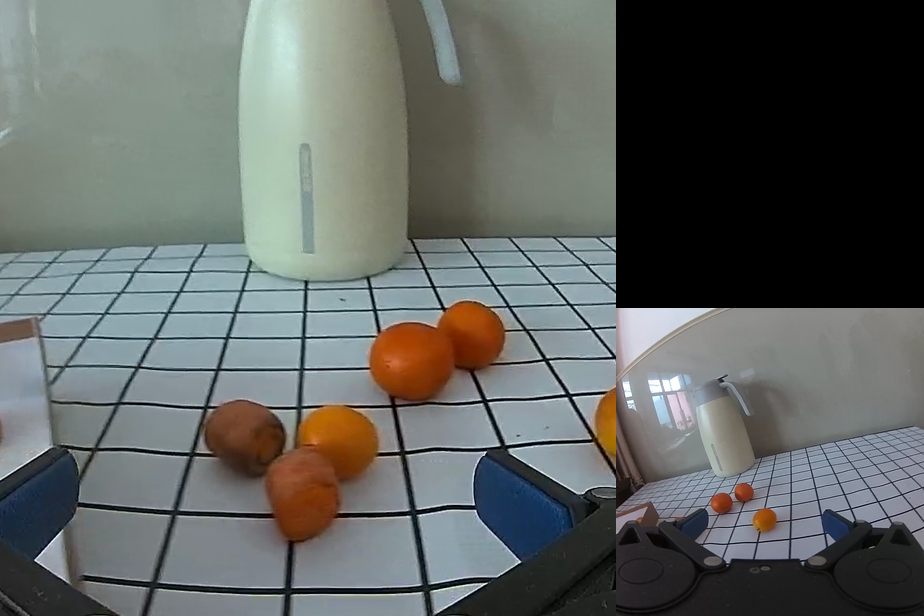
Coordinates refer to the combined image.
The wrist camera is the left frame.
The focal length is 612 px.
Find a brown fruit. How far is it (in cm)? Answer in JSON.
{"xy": [245, 437], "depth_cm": 24.3}
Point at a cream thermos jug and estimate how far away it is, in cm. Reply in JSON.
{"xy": [322, 127], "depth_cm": 41.2}
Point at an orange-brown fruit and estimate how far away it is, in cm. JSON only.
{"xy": [302, 492], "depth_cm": 20.7}
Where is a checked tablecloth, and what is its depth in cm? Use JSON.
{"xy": [563, 299], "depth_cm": 40.5}
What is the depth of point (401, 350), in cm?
28.8
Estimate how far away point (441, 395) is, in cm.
30.3
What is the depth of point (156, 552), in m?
0.210
